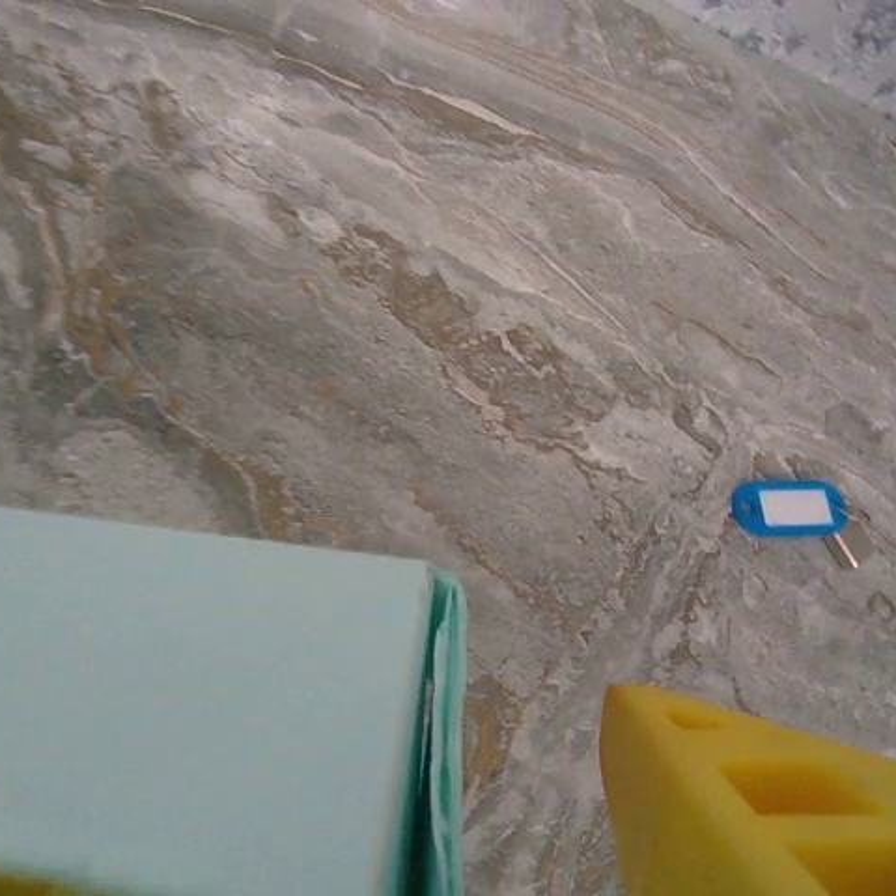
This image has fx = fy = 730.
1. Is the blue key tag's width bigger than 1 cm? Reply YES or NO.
YES
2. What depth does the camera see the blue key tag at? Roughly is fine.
28 cm
